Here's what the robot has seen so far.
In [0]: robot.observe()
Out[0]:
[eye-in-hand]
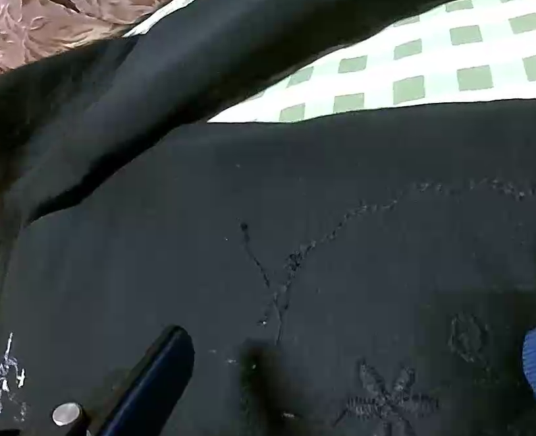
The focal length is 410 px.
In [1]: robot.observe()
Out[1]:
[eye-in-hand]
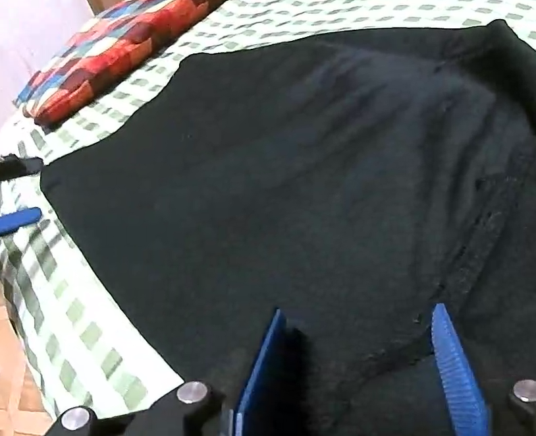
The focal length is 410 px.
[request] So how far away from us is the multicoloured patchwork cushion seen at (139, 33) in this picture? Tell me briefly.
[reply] Somewhere near 0.495 m.
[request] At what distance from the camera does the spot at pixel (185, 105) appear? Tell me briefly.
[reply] Approximately 0.312 m.
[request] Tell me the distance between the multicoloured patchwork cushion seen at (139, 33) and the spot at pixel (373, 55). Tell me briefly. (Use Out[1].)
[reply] About 0.389 m.
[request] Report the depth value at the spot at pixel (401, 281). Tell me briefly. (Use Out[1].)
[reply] The depth is 0.137 m.
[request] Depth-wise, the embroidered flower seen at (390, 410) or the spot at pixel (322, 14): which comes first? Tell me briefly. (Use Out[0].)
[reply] The embroidered flower seen at (390, 410) is nearer.
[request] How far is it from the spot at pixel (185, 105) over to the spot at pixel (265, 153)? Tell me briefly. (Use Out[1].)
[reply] Straight line: 0.128 m.
